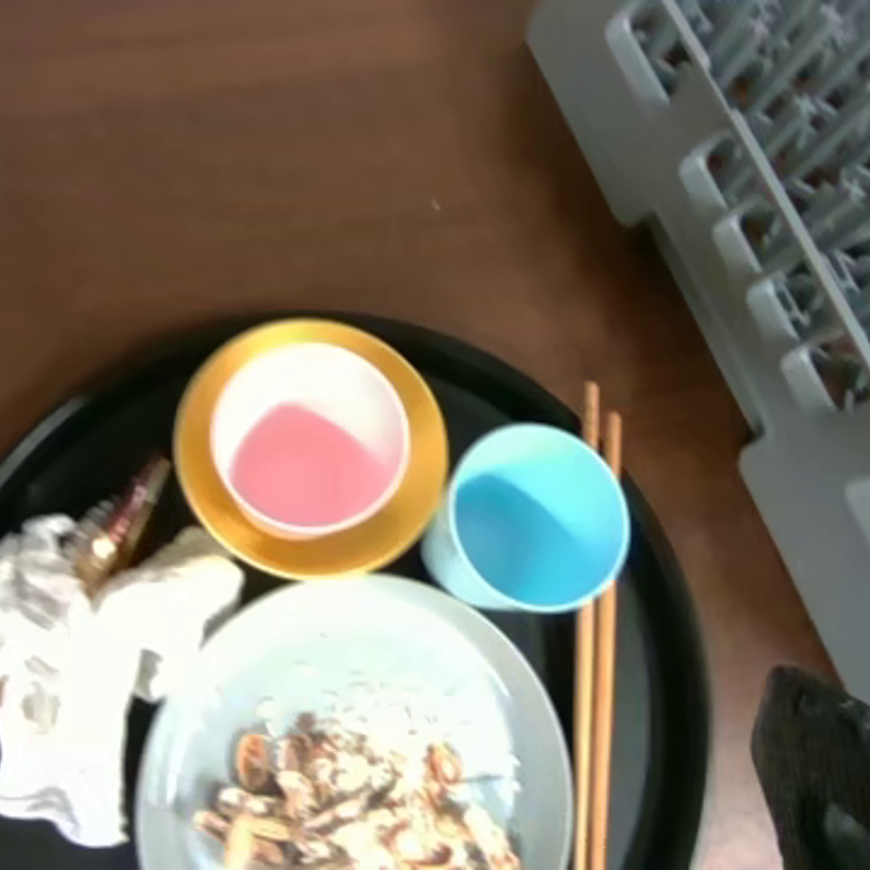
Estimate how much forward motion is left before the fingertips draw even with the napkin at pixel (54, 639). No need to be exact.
173 millimeters in the pointing direction.
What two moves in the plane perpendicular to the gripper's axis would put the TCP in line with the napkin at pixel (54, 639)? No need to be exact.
The gripper should go 130 millimeters to the left and 137 millimeters down.
